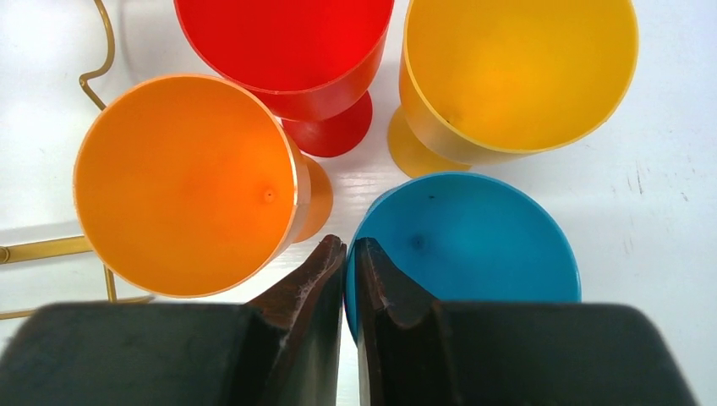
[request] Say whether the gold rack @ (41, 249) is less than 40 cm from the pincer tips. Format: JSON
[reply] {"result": true}
